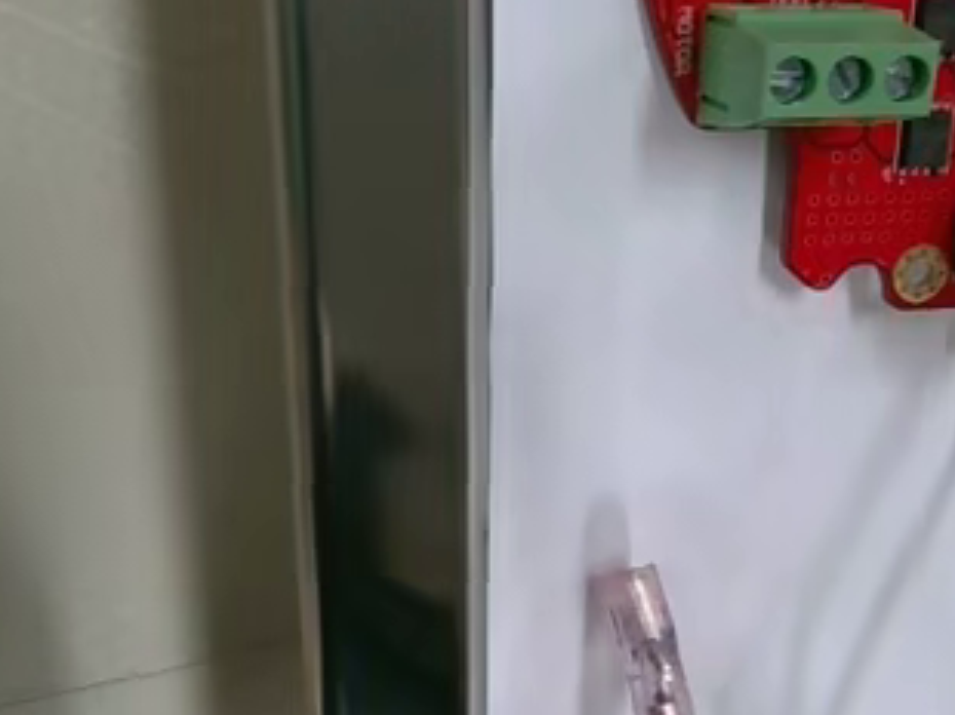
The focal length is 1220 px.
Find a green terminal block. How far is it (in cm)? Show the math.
Pixel: (814, 63)
Edge pixels: (700, 69), (934, 69)
Size in the image = 934 - 700 = 234 px
Physical size ≈ 2.2 cm
Depth = focal length · physical size / size in the image = 1220 · 2.2 / 234 = 11.5 cm
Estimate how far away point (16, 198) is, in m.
0.10
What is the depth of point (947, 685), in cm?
16.3
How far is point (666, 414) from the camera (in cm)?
13.0
